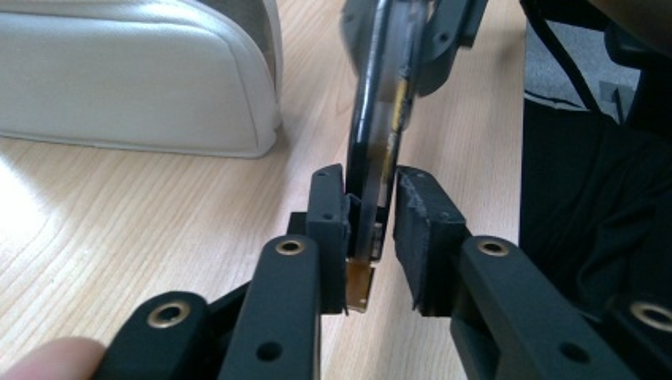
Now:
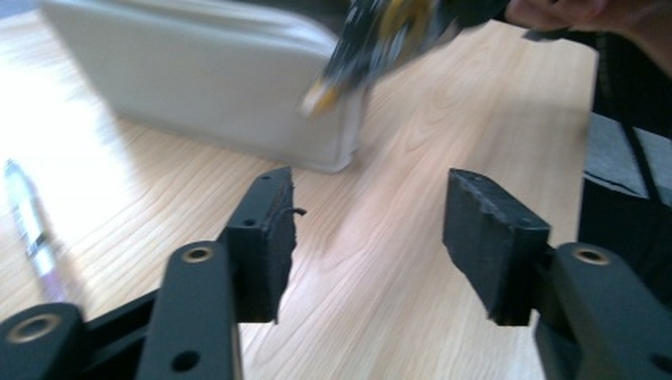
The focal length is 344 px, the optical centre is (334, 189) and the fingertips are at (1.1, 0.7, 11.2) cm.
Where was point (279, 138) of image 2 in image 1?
[187, 132]
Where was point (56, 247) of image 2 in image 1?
out of view
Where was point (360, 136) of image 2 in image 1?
[282, 108]
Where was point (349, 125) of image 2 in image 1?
[261, 105]
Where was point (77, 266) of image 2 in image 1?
out of view
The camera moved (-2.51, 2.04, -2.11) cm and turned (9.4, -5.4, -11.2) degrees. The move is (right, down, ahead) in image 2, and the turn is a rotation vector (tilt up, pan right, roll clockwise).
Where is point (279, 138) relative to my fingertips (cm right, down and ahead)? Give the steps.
In image 1: (187, 132)
Lens distortion: small
Without the rotation = (187, 132) rotated by (-9.4, 5.4, 11.2) degrees = (234, 167)
Disparity in x = 234 − 279 = -45 px
Pixels from centre = 234 − 334 = -100 px
Depth = (focal length × move right − pixels from centre × move ahead) / disparity = (344 × (-2.51) − (-100) × (-2.11)) / (-45) = (-863.44 − 211) / (-45) = -1074.44 / (-45) = 23.9 cm
Right of the camera = (x − centre x) × depth / focal length = (279 − 334) × 23.9 / 344 = -3.8 cm
Down from the camera = (y − centre y) × depth / focal length = (138 − 189) × 23.9 / 344 = -3.5 cm
From the fingertips = (right, down, depth) − fingertips = (-3.8, -3.5, 23.9) − (1.1, 0.7, 11.2) = (-4.9, -4.2, 12.7) cm
Between the fingers? no
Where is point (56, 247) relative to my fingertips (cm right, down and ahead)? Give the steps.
In image 1: out of view, so can't triangulate
Depth by eye ≈ 19.2 cm
Right of the camera ≈ -15.7 cm
Down from the camera ≈ 3.3 cm
From the fingertips = (right, down, depth) − fingertips = (-15.7, 3.3, 19.2) − (1.1, 0.7, 11.2) = (-16.8, 2.6, 8.0) cm
Between the fingers? no
